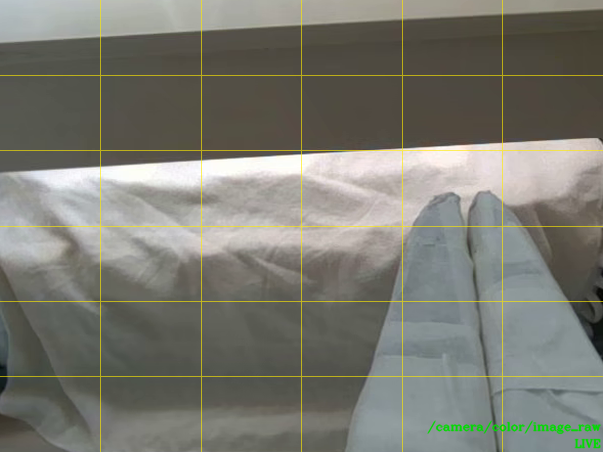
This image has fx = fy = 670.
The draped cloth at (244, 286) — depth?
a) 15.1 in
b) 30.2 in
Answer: b
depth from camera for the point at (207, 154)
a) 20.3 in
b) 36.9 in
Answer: a
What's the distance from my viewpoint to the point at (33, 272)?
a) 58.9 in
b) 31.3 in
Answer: b
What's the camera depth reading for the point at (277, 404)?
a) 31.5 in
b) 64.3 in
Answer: a
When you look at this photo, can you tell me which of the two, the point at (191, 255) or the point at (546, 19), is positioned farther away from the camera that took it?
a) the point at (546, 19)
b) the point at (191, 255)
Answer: b
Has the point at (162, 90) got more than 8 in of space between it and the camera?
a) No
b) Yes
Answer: b
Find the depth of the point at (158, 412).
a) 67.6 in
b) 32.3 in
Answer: b
